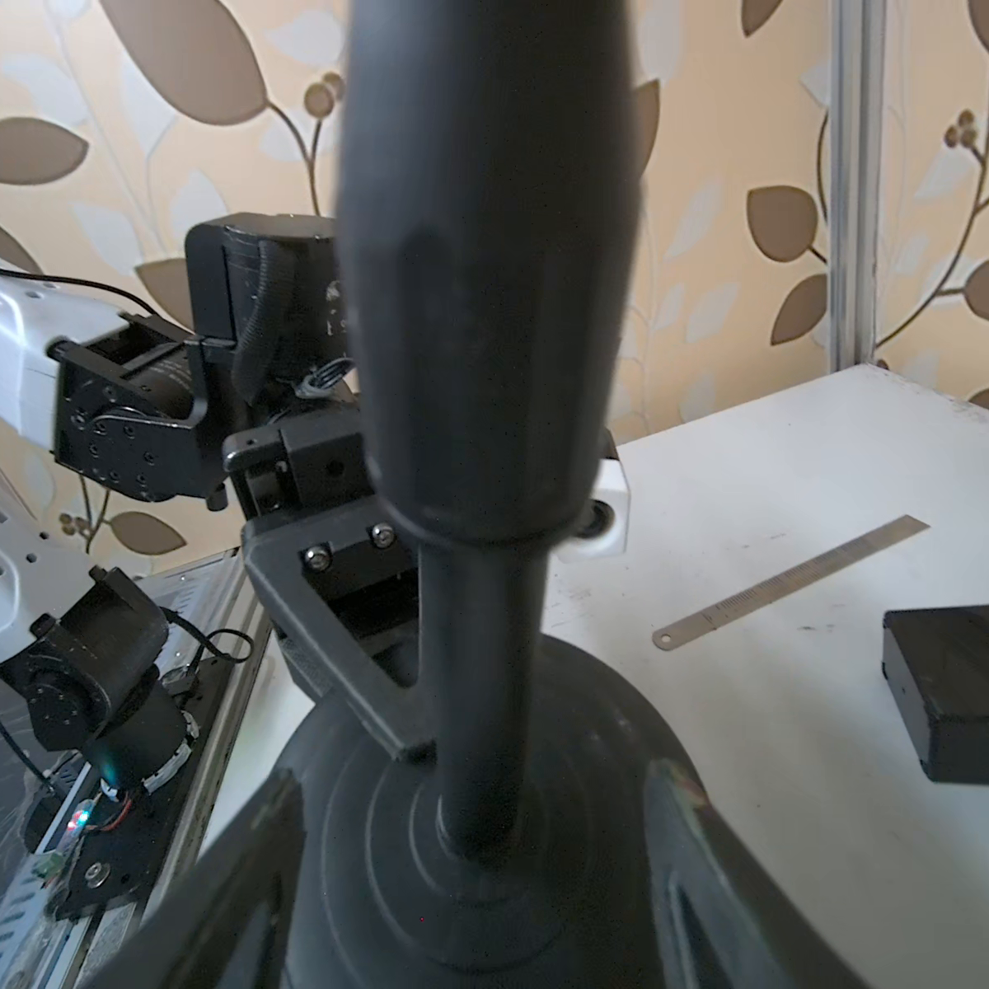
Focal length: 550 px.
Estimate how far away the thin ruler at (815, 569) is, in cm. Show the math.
Actual span ≈ 21.6 cm
Opposite edges: (655, 644), (920, 521)
Apparent span = √((920 - 655)² + (644 - 521)²) = 292 px
Distance = focal length × actual span / apparent span = 550 × 21.6 / 292 = 40.7 cm
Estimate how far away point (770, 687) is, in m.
0.339
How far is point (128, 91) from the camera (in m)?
0.525
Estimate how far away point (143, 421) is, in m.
0.261
